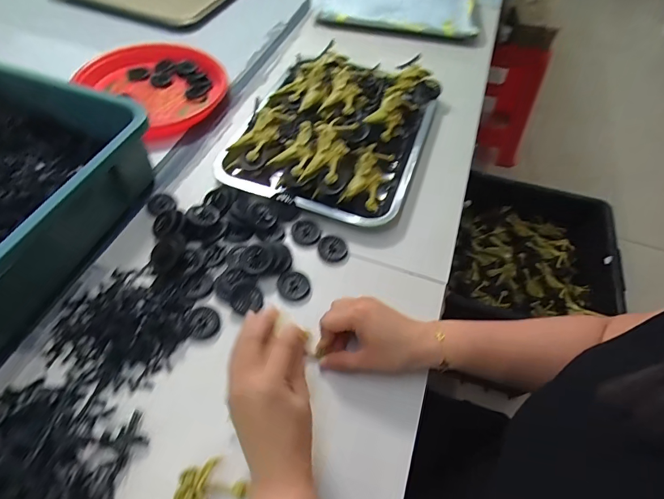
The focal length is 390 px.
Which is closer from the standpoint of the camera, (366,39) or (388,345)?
(388,345)

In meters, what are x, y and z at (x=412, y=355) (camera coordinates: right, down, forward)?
(0.077, 0.100, 0.370)

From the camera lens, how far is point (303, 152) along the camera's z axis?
0.515 meters

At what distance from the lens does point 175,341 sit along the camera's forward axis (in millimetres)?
401

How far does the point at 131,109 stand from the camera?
1.536 feet

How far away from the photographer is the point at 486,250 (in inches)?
37.78

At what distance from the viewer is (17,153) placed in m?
0.487

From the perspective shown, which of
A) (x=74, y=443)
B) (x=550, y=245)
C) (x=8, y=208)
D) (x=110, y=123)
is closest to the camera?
(x=74, y=443)

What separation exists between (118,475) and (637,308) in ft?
5.903

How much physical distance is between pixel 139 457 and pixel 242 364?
5.42 inches

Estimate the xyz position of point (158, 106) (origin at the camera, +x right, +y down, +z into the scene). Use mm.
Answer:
(-271, -223, 611)

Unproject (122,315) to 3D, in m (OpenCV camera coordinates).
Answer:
(-0.209, 0.066, 0.388)

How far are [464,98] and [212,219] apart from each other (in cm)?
72.1

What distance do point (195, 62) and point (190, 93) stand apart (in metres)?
0.062

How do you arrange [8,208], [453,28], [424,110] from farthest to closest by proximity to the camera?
[453,28] → [424,110] → [8,208]

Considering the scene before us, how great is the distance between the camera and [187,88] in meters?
0.653

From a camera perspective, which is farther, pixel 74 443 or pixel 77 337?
pixel 77 337

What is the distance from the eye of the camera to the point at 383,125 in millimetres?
551

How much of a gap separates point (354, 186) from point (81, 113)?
356 millimetres

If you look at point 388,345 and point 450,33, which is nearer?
point 388,345

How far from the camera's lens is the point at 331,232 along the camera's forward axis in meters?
0.501

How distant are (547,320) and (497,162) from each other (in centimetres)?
159.8

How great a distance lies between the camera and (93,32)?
764 mm
